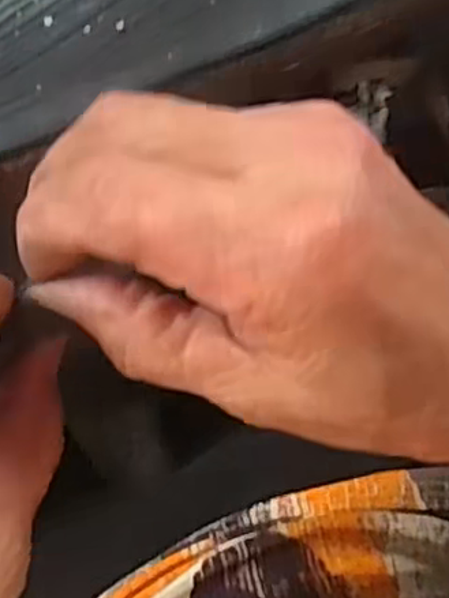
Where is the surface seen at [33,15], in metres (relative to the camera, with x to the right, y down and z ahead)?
(-0.061, -0.090, 0.245)

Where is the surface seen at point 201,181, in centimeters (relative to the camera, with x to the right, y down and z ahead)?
(-0.5, -2.2, 15.0)

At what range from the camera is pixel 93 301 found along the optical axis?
176 mm

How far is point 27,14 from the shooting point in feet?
0.80

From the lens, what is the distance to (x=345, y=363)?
0.514 feet

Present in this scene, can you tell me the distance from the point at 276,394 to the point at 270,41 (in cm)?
13.5

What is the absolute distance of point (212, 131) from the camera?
157mm

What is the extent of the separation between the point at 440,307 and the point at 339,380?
2.4 centimetres

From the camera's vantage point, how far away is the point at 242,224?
0.14m

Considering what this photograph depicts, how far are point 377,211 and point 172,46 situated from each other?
0.13 metres

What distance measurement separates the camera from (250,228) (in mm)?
142

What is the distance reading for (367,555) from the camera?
0.31 metres

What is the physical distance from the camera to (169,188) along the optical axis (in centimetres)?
14.8

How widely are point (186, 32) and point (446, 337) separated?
139 mm

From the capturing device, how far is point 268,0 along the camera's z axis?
0.838ft

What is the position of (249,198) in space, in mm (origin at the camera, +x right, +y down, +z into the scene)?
(4, -18, 145)
